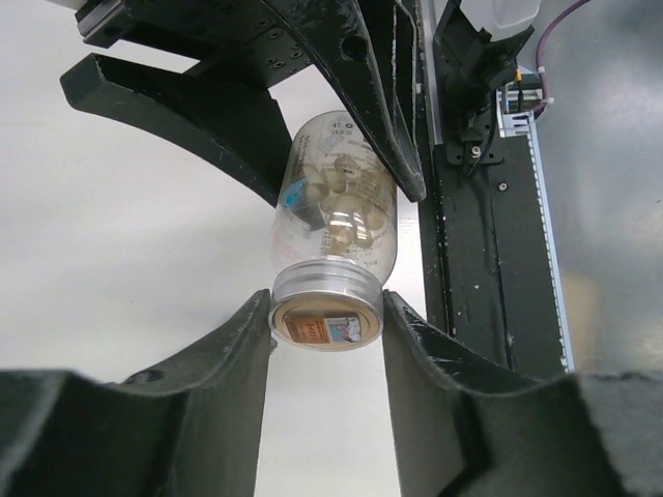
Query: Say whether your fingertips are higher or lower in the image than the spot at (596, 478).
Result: higher
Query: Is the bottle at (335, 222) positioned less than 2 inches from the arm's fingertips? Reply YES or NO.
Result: YES
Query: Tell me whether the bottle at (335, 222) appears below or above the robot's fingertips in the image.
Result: above
